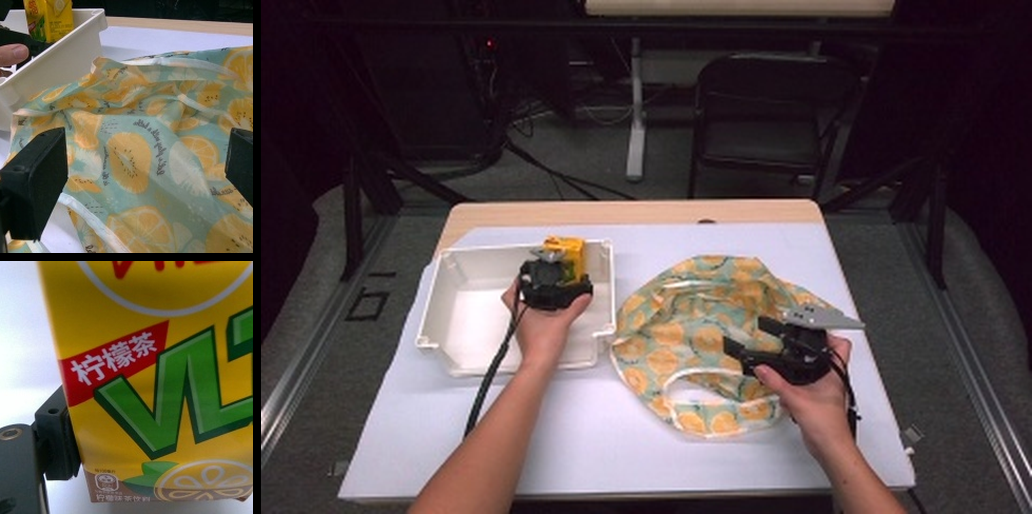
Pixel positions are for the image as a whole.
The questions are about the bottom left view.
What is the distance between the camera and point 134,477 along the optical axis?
78mm

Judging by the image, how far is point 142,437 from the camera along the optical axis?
68 millimetres

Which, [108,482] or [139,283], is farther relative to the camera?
[108,482]

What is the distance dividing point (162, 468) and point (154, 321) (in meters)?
0.05

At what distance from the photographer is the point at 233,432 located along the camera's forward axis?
6.4 centimetres

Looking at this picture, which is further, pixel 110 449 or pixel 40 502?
pixel 110 449

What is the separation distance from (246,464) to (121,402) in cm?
4.8

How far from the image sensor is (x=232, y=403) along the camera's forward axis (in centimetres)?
5.8

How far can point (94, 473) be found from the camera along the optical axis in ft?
0.26

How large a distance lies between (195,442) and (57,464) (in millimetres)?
47

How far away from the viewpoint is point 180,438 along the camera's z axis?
6.7 centimetres

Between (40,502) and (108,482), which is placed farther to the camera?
(108,482)

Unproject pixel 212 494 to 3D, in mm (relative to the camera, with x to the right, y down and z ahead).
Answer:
(32, 40, 83)

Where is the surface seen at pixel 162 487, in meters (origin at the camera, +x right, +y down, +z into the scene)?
(0.012, 0.035, 0.079)

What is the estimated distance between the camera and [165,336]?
4.9cm

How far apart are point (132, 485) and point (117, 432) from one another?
0.02 meters

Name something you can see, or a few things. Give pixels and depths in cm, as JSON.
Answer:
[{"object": "carton", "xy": [184, 367], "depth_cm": 5.3}]

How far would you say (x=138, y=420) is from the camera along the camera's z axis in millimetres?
65
